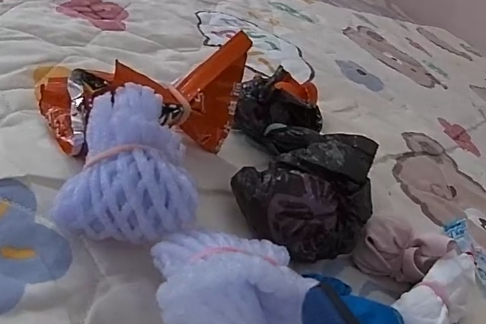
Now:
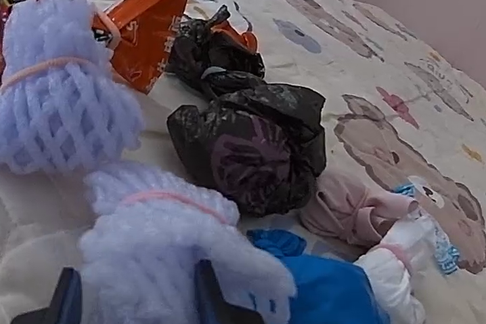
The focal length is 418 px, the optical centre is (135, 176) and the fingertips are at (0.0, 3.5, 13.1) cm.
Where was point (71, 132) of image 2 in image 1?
[134, 207]
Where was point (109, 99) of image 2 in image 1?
[166, 180]
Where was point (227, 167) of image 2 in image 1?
[281, 221]
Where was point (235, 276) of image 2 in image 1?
[291, 312]
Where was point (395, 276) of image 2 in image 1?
[433, 312]
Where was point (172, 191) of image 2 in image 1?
[230, 246]
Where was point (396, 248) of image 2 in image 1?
[435, 285]
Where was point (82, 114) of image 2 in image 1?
[144, 193]
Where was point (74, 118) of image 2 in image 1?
[136, 196]
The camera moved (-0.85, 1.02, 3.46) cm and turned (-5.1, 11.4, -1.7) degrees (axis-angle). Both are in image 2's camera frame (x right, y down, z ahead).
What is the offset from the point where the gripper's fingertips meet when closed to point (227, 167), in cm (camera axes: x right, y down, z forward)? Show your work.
Match in image 1: (281, 221)
Lens distortion: too large to triangulate
Depth ~ 18.8 cm
Right of the camera = (x - centre x) * depth / focal length = (227 - 135) * 18.8 / 418 = 4.1 cm
Down from the camera = (y - centre y) * depth / focal length = (167 - 176) * 18.8 / 418 = -0.4 cm
From the fingertips = (right, down, depth) - fingertips = (4.1, -0.4, 18.8) - (0.0, 3.5, 13.1) = (4.1, -3.9, 5.7) cm
Is that point where the fingertips would close? no
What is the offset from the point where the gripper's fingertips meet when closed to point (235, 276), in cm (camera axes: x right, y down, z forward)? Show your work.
Match in image 1: (291, 312)
Lens distortion: too large to triangulate
Depth ~ 11.9 cm
Right of the camera ~ 3.0 cm
Down from the camera ~ 3.0 cm
From the fingertips = (right, down, depth) - fingertips = (3.0, 3.0, 11.9) - (0.0, 3.5, 13.1) = (3.0, -0.5, -1.2) cm
Is that point where the fingertips would close? maybe
